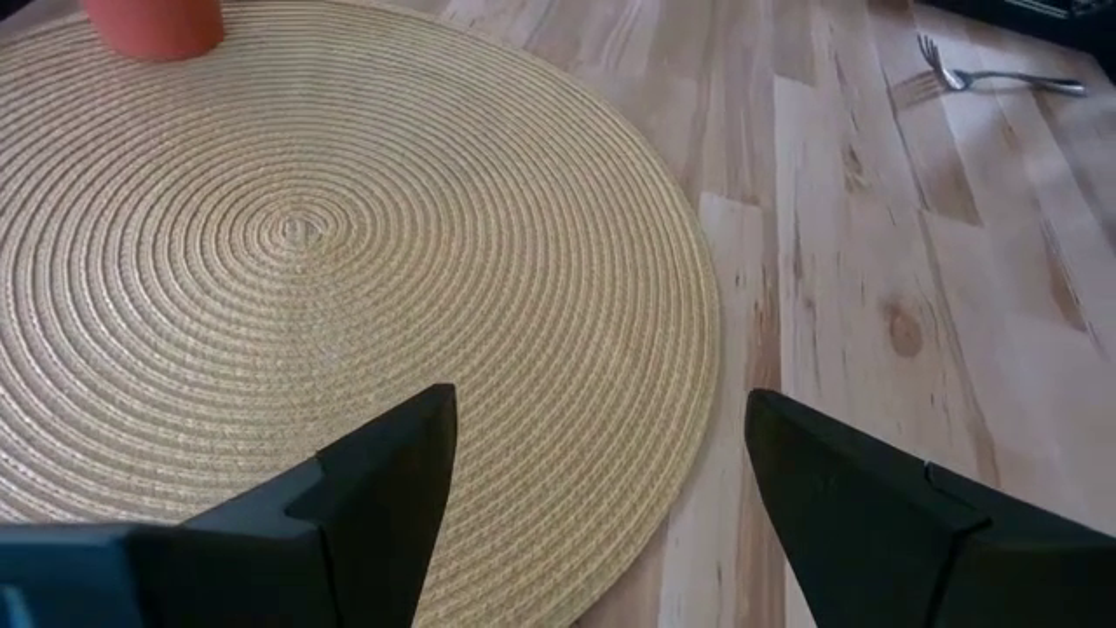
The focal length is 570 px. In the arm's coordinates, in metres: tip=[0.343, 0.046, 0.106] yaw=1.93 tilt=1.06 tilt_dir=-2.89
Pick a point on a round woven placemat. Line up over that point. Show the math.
Round woven placemat: pixel (339, 215)
Going straight down, the gripper lands at: (537, 572)
Gap right in the picture ≈ -0.096 m
Gap up in the picture ≈ 0.145 m
Picture right, in the arm's axes = (cos(yaw), sin(yaw)) = (cos(1.93), sin(1.93)) = (-0.352, 0.936)
Picture up, in the arm's axes = (-sin(yaw), cos(yaw)) = (-0.936, -0.352)
Move = gap right · picture right + gap up · picture up = -0.096 · (-0.352, 0.936) + 0.145 · (-0.936, -0.352) = (-0.102, -0.141) m
Goal = tip + move = (0.343, 0.046) + (-0.102, -0.141) = (0.241, -0.095) m
Distance to move = √((-0.102)² + (-0.141)²) = 0.174 m
Lined up to begin with (within 0.02 m)? 0.174 ≥ 0.02, so no
